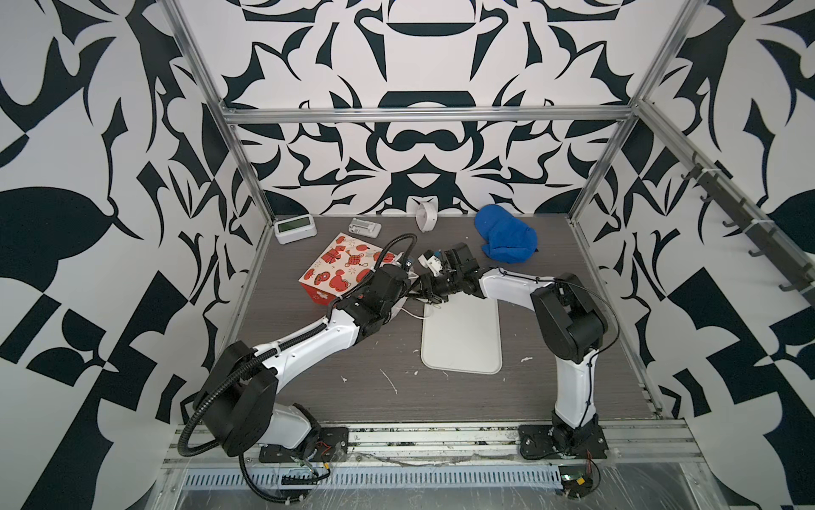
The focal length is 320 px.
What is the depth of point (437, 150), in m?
1.076
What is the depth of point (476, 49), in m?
0.829
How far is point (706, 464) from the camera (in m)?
0.729
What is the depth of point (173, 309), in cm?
79.6
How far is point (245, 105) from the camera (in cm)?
95.0
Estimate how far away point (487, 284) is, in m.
0.712
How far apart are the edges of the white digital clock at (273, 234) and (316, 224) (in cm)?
14.9
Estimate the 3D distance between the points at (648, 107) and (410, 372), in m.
0.982
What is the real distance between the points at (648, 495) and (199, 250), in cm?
121.4
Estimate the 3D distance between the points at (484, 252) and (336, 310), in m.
0.662
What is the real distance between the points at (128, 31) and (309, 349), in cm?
74.9
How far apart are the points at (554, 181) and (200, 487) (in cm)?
131.7
